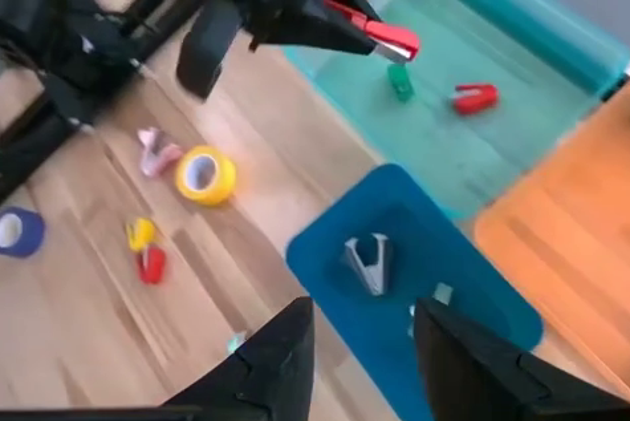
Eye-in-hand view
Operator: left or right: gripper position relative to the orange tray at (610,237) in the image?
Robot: Left.
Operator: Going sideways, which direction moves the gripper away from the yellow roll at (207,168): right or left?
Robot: Right.
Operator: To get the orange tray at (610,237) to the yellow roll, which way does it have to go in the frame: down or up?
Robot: Up.
